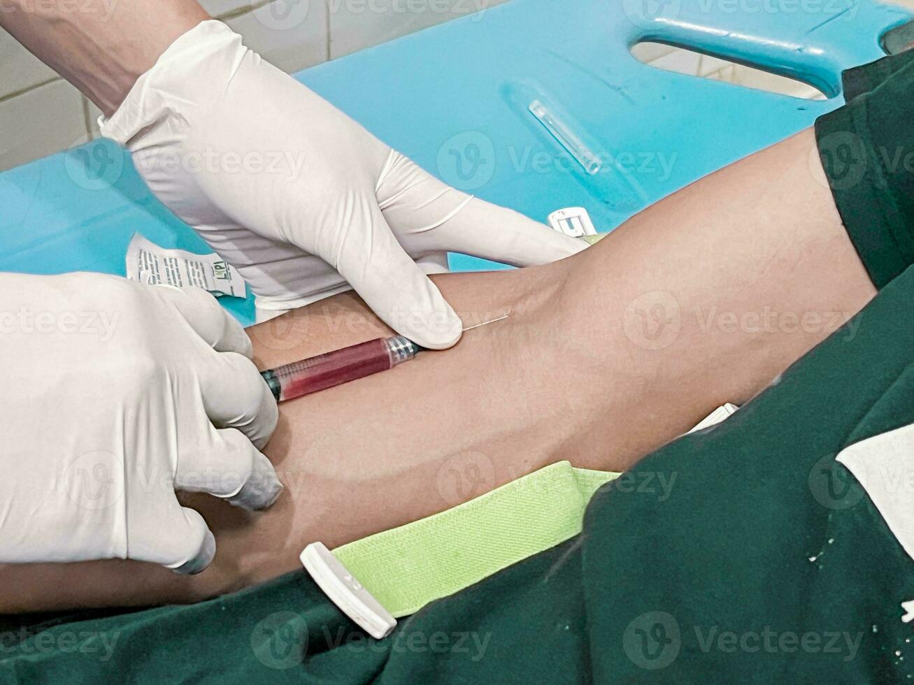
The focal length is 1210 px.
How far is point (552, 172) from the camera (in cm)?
59.7
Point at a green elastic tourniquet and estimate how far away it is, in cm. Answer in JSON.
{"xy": [470, 538], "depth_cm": 40.1}
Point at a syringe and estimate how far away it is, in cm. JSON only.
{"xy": [343, 365], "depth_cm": 43.2}
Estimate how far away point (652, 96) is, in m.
0.627
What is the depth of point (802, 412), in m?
0.356
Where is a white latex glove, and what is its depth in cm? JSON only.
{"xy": [308, 189], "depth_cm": 45.4}
